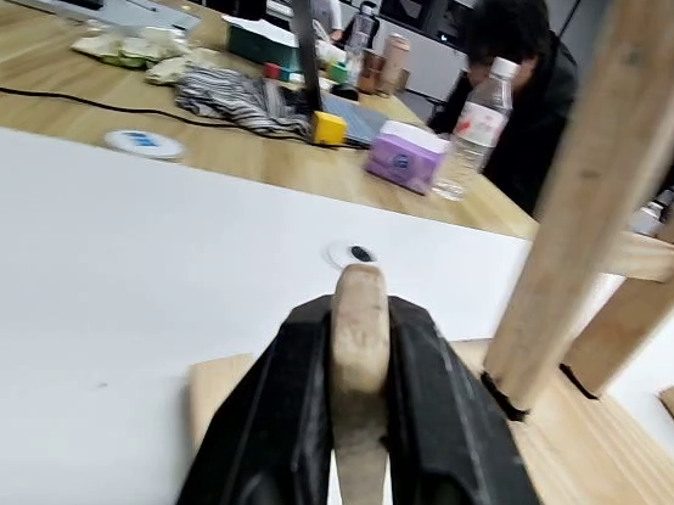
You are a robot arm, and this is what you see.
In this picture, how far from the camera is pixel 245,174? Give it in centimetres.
48.6 cm
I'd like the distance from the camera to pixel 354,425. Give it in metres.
0.071 m
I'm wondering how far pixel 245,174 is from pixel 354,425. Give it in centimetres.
45.3 cm
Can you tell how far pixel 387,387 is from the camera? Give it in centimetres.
6.7 cm
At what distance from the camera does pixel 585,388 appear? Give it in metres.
0.270 m
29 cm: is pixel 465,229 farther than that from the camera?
Yep
